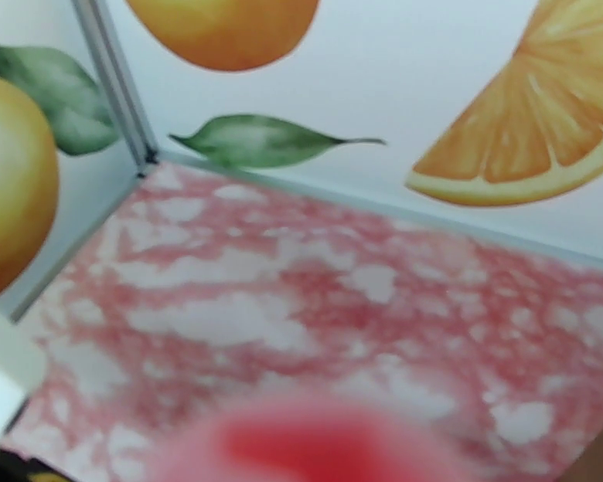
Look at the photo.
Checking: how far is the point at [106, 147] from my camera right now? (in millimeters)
669 millimeters
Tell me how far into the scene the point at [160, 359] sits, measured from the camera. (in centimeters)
45.2 centimeters
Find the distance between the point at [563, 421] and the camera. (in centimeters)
34.5 centimeters
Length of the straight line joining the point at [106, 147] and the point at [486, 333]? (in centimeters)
53.8 centimeters
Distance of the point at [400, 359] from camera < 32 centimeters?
no
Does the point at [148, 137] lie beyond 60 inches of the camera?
no
